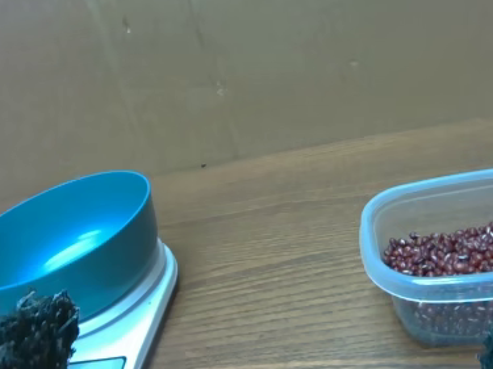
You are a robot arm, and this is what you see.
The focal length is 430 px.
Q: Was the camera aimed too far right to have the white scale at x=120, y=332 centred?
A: Yes.
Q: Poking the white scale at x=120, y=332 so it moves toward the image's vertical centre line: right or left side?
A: Left.
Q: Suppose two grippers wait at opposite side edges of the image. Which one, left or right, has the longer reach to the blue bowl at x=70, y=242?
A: Right.
